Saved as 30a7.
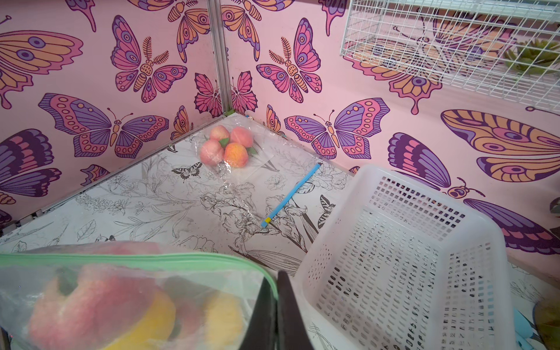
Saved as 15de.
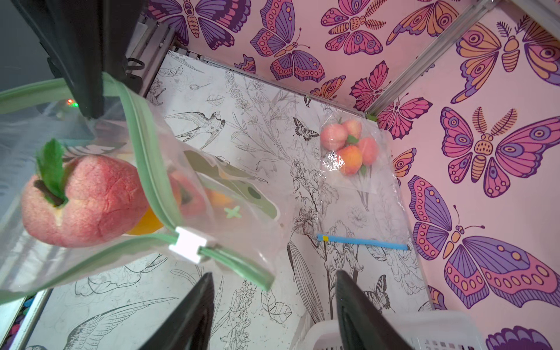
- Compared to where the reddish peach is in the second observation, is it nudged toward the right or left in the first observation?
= left
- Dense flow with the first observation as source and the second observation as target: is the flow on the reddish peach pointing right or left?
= right
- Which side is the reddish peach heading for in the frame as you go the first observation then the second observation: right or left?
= right
